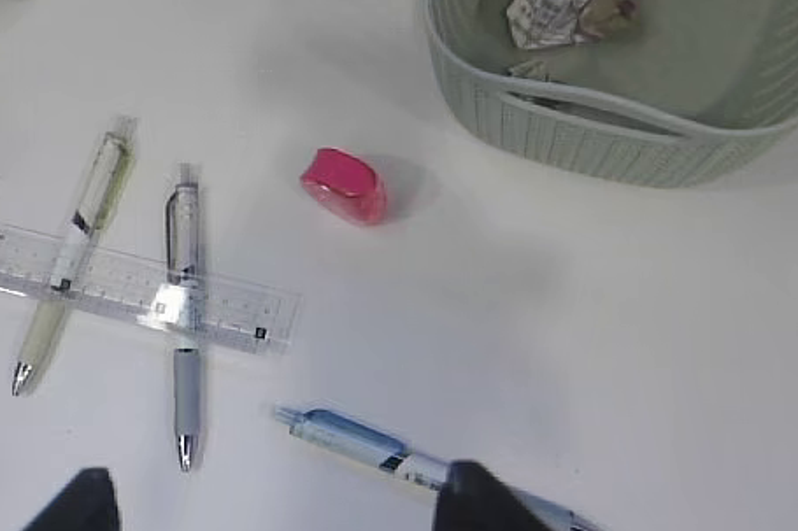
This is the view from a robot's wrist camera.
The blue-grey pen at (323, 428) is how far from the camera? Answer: From the lens, the blue-grey pen at (323, 428) is about 14.9 inches away.
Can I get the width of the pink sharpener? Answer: To grasp the pink sharpener, the gripper must open about 1.6 inches.
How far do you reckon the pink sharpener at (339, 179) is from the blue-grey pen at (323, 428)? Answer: The estimated distance from the blue-grey pen at (323, 428) to the pink sharpener at (339, 179) is 4.3 inches.
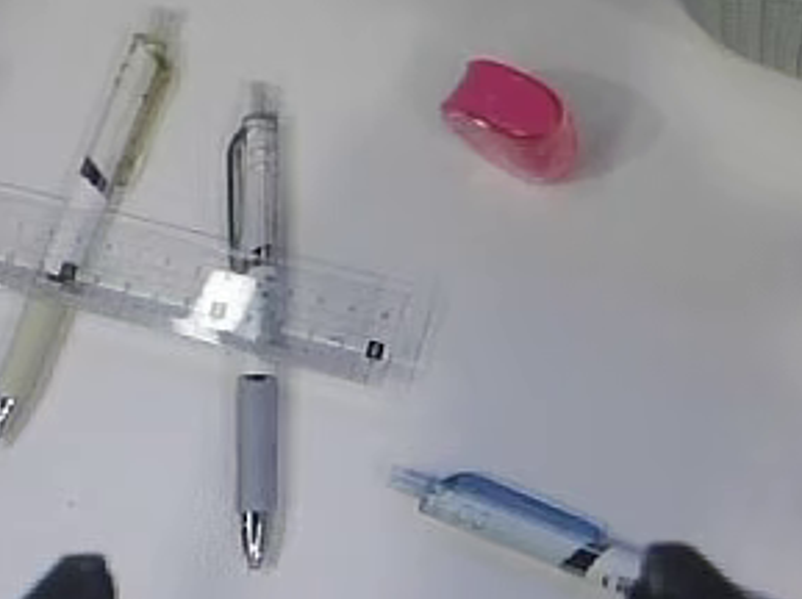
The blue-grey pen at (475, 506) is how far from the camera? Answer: From the lens, the blue-grey pen at (475, 506) is about 14.9 inches away.
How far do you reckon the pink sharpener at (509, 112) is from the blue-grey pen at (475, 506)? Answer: The estimated distance from the blue-grey pen at (475, 506) to the pink sharpener at (509, 112) is 4.3 inches.
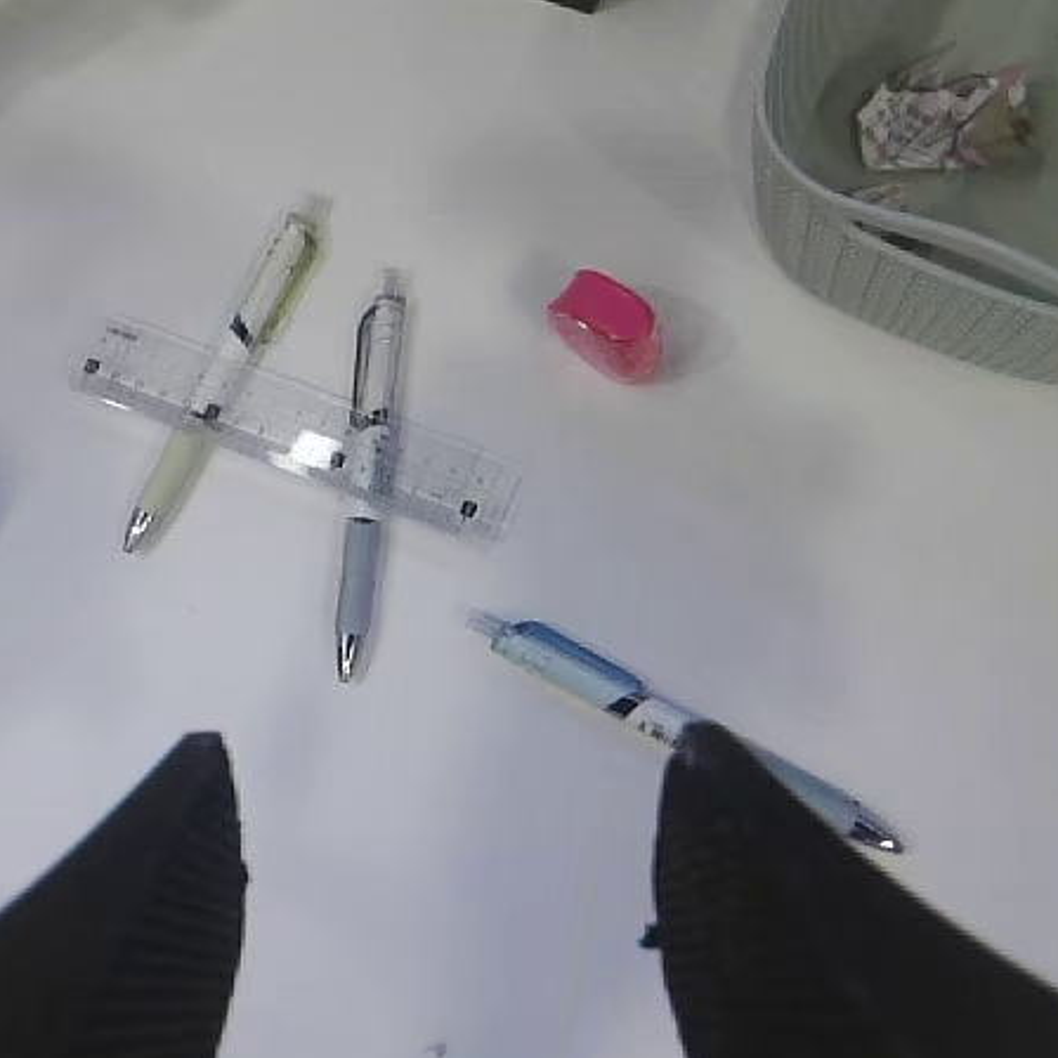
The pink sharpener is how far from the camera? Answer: From the lens, the pink sharpener is about 14.7 inches away.
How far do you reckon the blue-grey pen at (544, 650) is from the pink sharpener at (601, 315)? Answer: The estimated distance from the pink sharpener at (601, 315) to the blue-grey pen at (544, 650) is 4.3 inches.
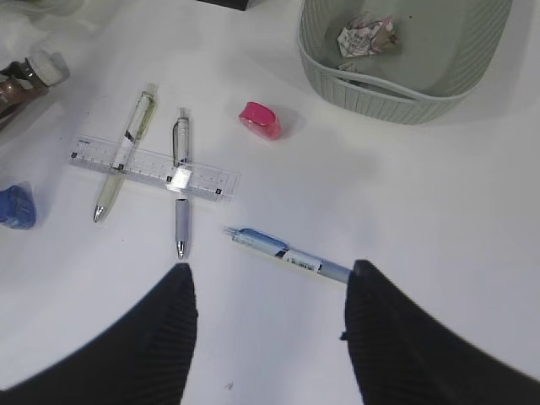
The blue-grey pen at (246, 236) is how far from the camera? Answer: From the lens, the blue-grey pen at (246, 236) is about 14.9 inches away.
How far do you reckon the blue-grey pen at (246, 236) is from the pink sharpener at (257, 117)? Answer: The estimated distance from the pink sharpener at (257, 117) to the blue-grey pen at (246, 236) is 4.3 inches.
